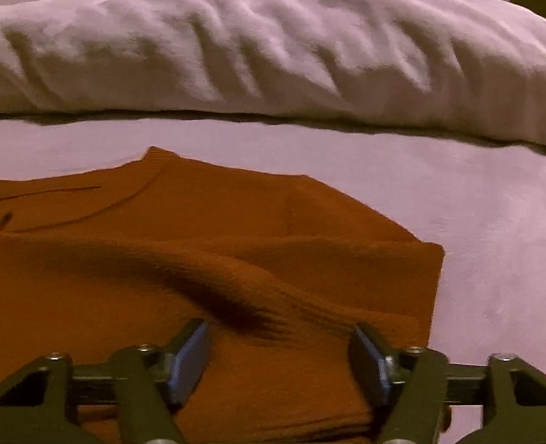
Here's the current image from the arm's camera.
Q1. Quick one: the spot at pixel 487,312 or the spot at pixel 43,259, which is farther out from the camera?
A1. The spot at pixel 487,312 is further.

Q2. Under 700 mm from the camera, the spot at pixel 353,73?
A2. Yes.

Q3. From this vantage point, how far off is the spot at pixel 57,18? Roughly is fine.
A3. Its depth is about 358 mm.

Q4. Estimate the camera's range to the spot at pixel 416,92. Roughly is fine.
A4. 349 mm.

Q5. How far does the camera sit from the spot at pixel 312,273? Roughly is fine.
A5. About 177 mm.

Q6. please estimate depth for the spot at pixel 246,196
Roughly is fine.
A6. Somewhere near 241 mm.

Q7. What's the spatial distance between the spot at pixel 416,92 and the spot at pixel 43,259? Roughly is fine.
A7. About 333 mm.

